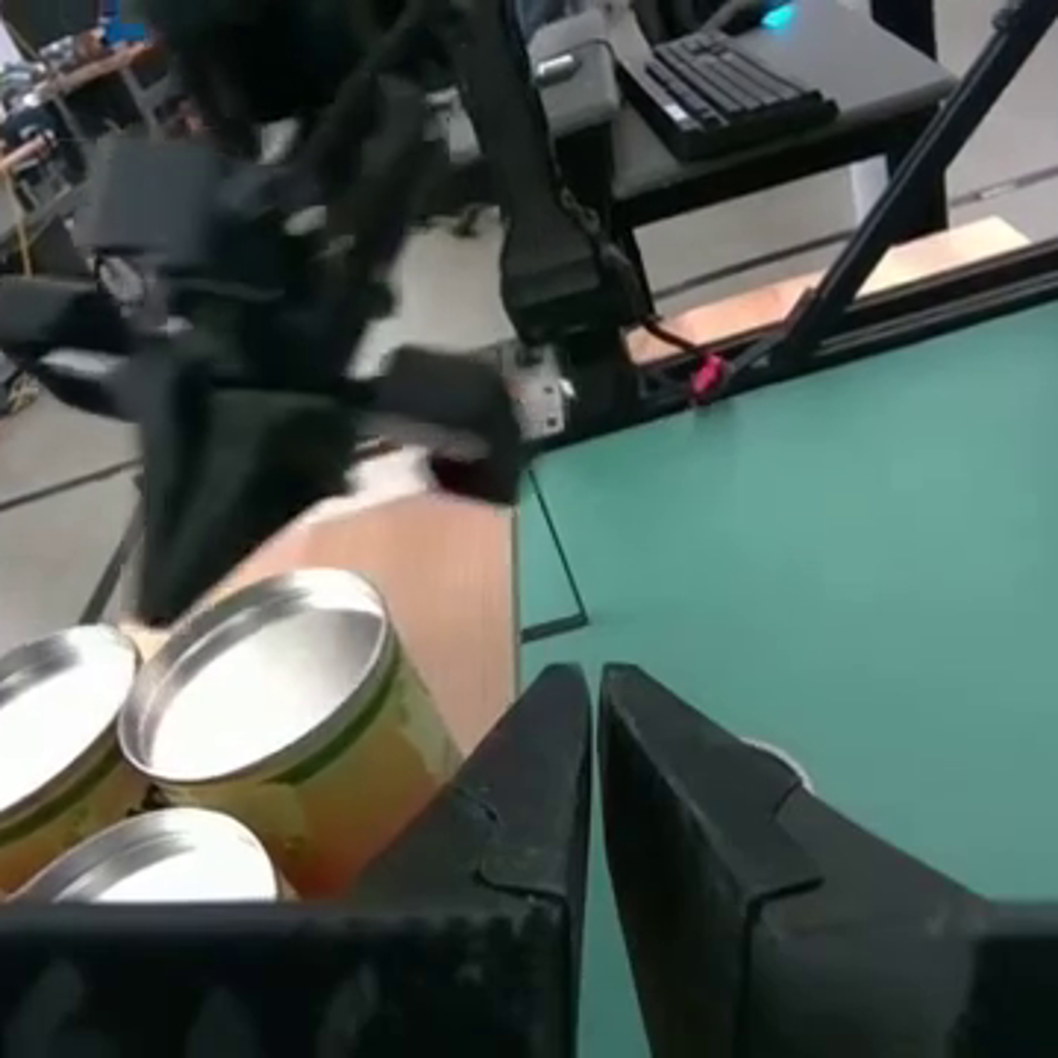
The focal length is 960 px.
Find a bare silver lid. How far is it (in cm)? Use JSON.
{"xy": [271, 662], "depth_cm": 22.4}
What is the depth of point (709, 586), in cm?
56.0
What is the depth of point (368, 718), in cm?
20.6
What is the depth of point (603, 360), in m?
0.71
